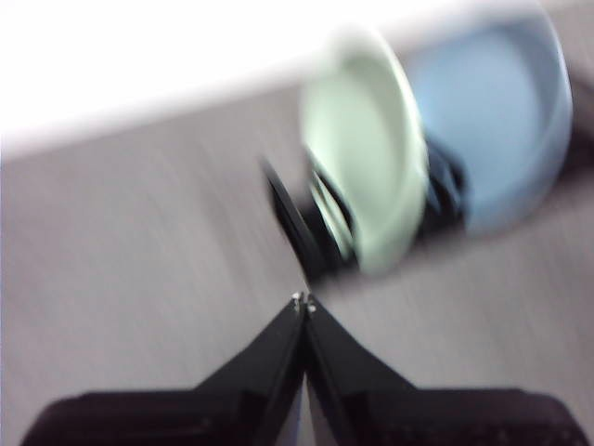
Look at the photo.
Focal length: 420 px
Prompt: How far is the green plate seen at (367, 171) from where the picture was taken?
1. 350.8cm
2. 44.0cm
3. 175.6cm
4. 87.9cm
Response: 2

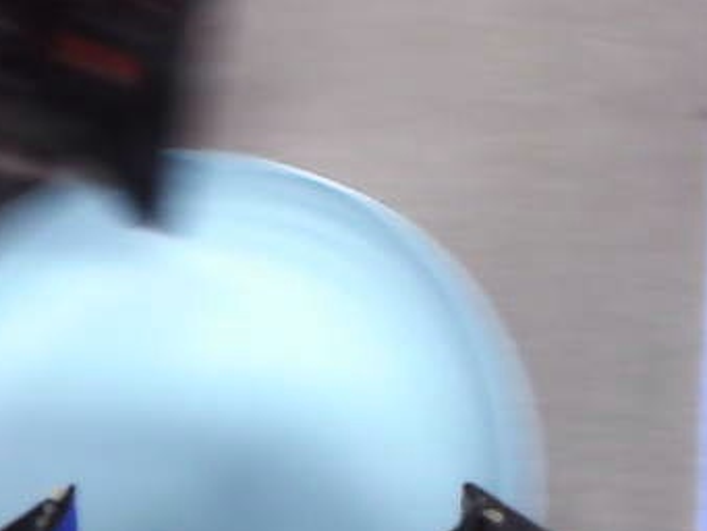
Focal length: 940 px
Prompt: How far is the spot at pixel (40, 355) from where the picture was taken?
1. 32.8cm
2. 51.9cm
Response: 1

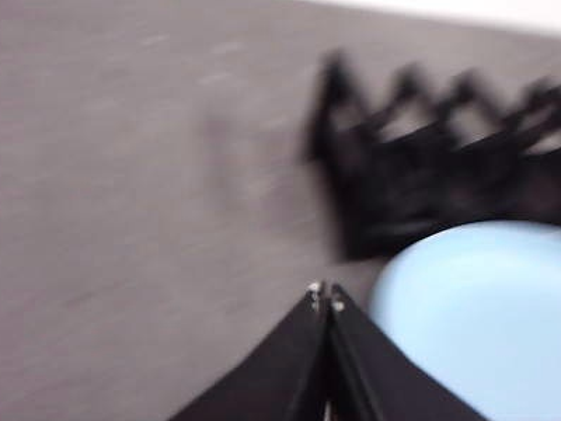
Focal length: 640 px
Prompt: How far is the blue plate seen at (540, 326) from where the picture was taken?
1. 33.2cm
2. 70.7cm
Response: 1

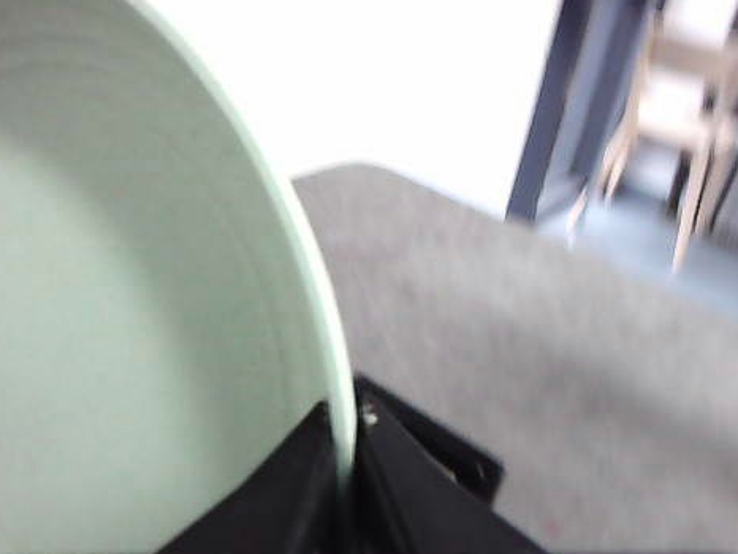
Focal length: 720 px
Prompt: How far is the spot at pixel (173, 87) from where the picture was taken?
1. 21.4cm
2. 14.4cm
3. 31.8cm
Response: 2

